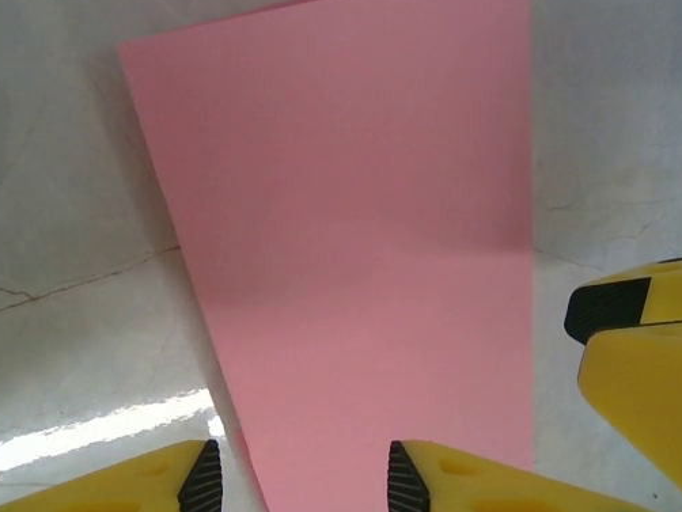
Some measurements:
Q: Can you tell how far point (606, 467) is from the camera?
1. 110 millimetres 2. 180 millimetres 3. 296 millimetres
A: 3
Q: depth of point (400, 93)
1. 72 millimetres 2. 125 millimetres
A: 2
Q: How far apart are point (204, 346) and point (31, 224) in real space, point to point?
1. 49 millimetres 2. 11 millimetres 3. 24 millimetres 4. 100 millimetres
A: 1
